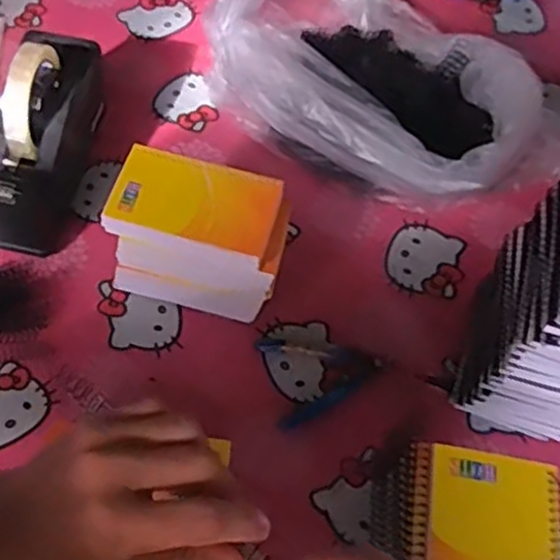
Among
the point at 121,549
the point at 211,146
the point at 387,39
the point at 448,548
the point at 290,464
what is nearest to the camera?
the point at 121,549

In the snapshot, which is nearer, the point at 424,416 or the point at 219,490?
the point at 219,490

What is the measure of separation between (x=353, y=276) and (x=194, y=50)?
0.35 m

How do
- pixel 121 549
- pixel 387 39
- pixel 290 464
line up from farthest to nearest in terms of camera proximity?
1. pixel 387 39
2. pixel 290 464
3. pixel 121 549

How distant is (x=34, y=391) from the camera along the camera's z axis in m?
0.60

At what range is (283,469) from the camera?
0.60 meters

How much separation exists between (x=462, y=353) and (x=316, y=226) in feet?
0.60

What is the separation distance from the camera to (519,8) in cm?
96.2

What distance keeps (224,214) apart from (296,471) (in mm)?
220

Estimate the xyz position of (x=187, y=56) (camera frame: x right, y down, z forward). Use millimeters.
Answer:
(-109, -257, 851)

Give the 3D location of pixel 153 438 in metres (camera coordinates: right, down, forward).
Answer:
(-0.059, 0.074, 0.326)

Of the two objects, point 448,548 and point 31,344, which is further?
point 31,344

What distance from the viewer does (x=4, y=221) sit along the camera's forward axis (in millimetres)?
636

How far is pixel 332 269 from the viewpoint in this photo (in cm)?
71.0

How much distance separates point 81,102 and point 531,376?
46.1cm

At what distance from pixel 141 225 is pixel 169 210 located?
27 mm

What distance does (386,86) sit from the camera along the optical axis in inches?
30.50

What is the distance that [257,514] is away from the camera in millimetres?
334

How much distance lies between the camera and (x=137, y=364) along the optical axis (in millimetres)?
625

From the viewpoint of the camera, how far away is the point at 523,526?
0.47m

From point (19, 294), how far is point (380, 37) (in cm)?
49.4

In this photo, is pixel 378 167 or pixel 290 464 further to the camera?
pixel 378 167

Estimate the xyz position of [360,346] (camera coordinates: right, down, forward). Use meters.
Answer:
(0.071, 0.062, 0.668)
